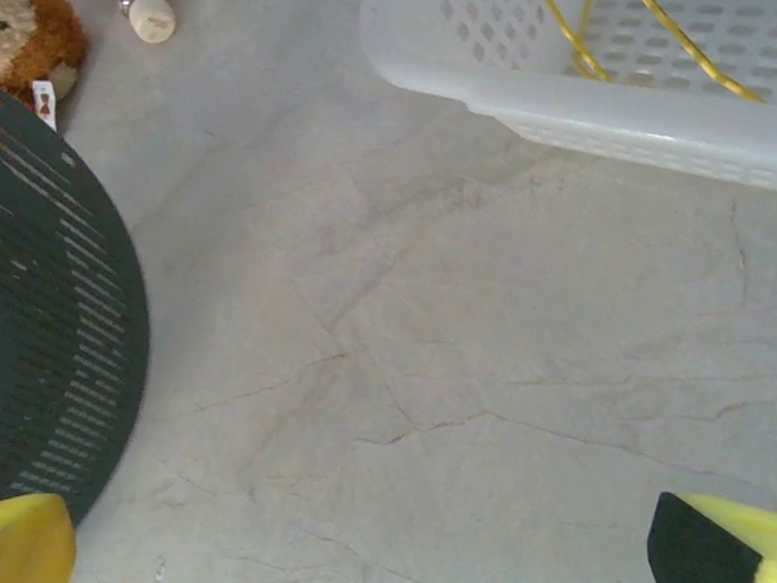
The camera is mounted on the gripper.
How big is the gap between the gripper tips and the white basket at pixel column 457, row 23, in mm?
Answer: Around 229 mm, I'd say.
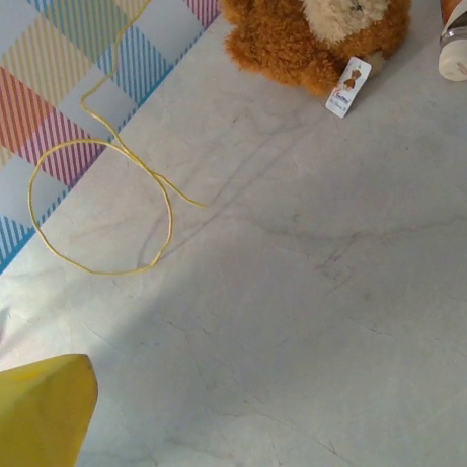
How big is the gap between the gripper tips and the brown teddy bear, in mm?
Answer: Around 363 mm, I'd say.
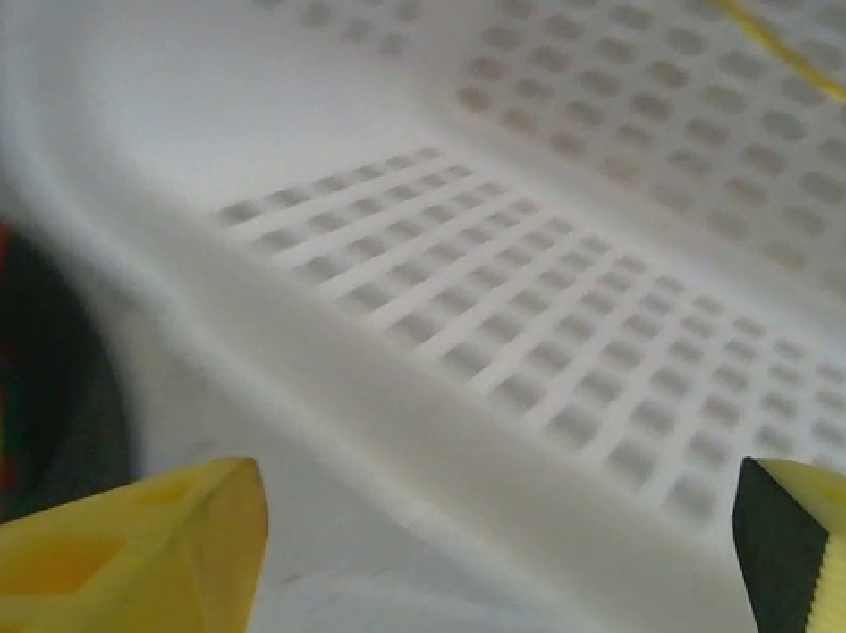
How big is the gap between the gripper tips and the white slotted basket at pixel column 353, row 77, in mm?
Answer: Around 125 mm, I'd say.
